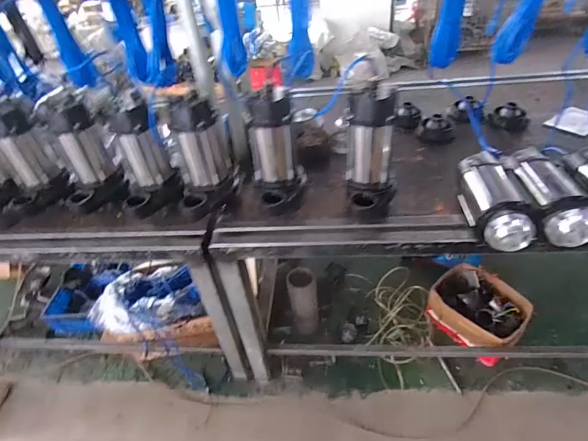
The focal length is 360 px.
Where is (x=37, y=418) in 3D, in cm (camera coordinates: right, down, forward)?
(-114.4, 88.2, 159.9)

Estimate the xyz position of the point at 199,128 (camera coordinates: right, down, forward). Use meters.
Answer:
(-0.244, -0.235, 0.924)

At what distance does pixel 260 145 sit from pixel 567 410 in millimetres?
1407

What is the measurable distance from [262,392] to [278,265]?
61.0 cm

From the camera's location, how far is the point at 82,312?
179.7 centimetres

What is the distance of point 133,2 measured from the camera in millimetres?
958

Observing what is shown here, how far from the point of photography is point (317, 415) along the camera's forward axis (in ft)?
4.655

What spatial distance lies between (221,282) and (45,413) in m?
1.229

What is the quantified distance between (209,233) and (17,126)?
65.7cm

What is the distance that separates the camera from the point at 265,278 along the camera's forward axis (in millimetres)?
1662

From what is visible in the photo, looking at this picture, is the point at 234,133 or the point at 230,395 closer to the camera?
the point at 234,133

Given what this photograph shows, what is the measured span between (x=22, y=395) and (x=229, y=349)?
1056 mm

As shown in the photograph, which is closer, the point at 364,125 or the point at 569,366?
the point at 364,125

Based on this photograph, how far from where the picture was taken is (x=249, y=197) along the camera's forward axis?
1.165 m

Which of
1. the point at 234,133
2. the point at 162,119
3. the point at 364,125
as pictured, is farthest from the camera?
the point at 234,133

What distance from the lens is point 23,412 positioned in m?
1.606

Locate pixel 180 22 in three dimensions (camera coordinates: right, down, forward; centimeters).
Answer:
(-32.2, -56.3, 102.1)

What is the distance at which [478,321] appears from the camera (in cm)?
148.4

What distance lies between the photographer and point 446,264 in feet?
6.137

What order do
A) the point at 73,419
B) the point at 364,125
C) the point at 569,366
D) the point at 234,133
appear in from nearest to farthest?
the point at 364,125
the point at 234,133
the point at 569,366
the point at 73,419

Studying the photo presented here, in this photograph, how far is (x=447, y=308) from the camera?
60.63 inches

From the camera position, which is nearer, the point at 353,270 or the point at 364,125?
the point at 364,125

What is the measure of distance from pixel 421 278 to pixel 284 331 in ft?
2.613
